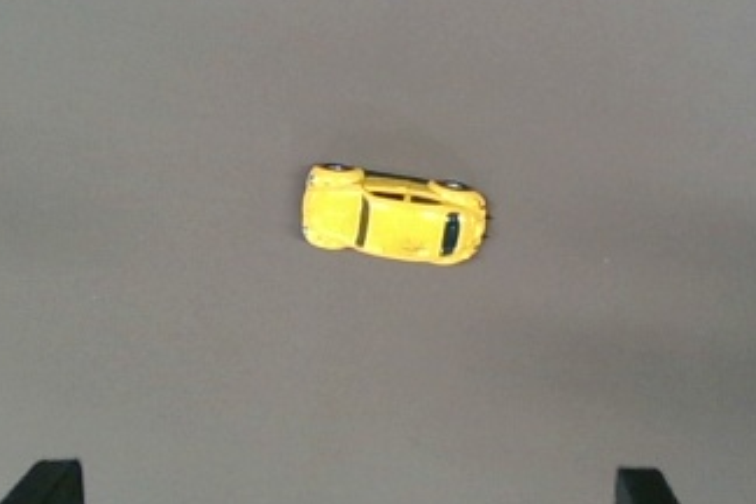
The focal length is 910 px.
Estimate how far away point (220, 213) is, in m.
0.545
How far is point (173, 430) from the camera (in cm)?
58.1
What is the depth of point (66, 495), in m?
0.143
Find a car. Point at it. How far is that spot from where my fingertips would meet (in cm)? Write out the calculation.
Where the fingertips would meet: pixel (356, 486), depth ≈ 16.4 cm
Car: pixel (395, 218), depth ≈ 50.5 cm
Forward = object depth - fingertip depth = 50.5 - 16.4 = 34.1 cm
Right of the fingertips ≈ -0.1 cm
Down from the fingertips ≈ -2.6 cm
Total distance = √(forward² + right² + down²) = √(34.1² + (-0.1)² + (-2.6)²) = 34.2 cm
